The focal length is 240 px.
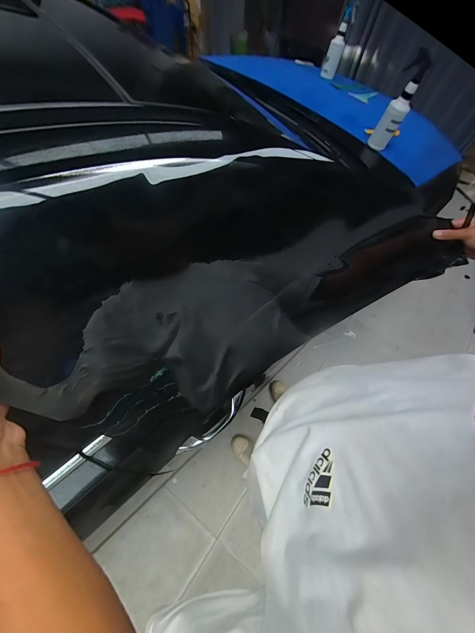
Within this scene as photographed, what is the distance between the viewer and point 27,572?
214 mm

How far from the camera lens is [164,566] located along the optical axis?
1072 millimetres

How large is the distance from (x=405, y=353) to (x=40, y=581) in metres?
2.030

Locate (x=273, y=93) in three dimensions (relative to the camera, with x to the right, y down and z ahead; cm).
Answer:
(17.7, -109.1, 116.4)

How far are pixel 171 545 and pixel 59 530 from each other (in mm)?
1237

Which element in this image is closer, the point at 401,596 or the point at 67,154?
the point at 401,596

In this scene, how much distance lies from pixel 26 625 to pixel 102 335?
0.596 m

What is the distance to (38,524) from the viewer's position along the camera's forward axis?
0.778 feet

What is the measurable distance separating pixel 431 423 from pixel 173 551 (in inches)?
56.90

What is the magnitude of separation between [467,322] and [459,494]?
209.2 cm

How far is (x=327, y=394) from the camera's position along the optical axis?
0.334 metres

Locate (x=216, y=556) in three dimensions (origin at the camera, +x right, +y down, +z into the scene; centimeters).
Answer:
(-9.7, 112.8, 111.9)

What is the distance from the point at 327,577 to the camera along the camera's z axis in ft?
0.552

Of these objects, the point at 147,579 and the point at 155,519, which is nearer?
the point at 147,579

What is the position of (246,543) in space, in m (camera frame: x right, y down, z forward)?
(0.044, 1.091, 1.146)

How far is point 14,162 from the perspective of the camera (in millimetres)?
268

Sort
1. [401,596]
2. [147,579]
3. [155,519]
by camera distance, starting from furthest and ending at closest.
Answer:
[155,519] > [147,579] > [401,596]

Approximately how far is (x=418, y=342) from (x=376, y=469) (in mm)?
1902

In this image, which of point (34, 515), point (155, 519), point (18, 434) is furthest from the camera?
point (155, 519)

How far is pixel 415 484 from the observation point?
165mm

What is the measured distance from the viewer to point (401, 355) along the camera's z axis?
1709 mm

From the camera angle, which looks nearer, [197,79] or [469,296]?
[197,79]

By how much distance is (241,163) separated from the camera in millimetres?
443
